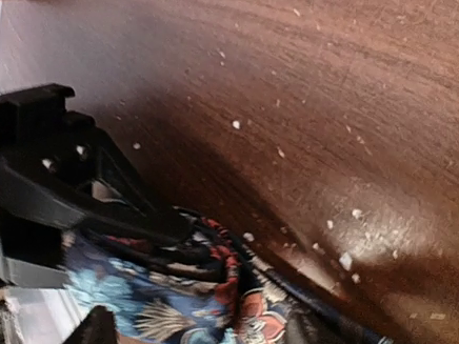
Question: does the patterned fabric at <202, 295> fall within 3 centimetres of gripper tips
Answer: Yes

